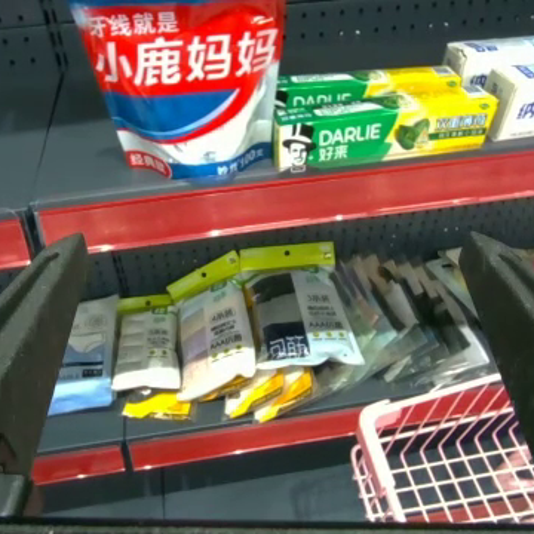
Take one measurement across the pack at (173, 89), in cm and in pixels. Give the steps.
Actual size ≈ 13.1 cm
Edge pixels: (103, 89), (275, 89)
Size in pixels = 275 − 103 = 172 px
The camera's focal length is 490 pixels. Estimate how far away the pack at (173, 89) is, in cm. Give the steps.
Distance = focal length × actual size / size in pixels = 490 × 13.1 / 172 = 37.3 cm
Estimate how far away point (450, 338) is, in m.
0.788
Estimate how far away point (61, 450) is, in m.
0.688
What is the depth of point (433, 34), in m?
0.646
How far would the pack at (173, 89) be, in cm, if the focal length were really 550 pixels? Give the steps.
Distance = focal length × actual size / size in pixels = 550 × 13.1 / 172 = 41.9 cm
